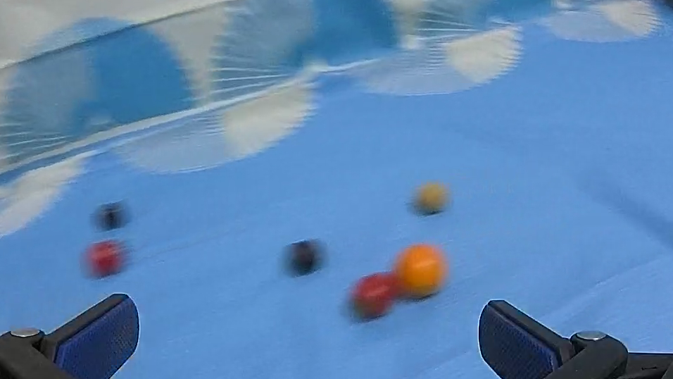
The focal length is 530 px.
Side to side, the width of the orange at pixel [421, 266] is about 3.7 cm.
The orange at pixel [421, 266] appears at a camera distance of 36.0 cm.
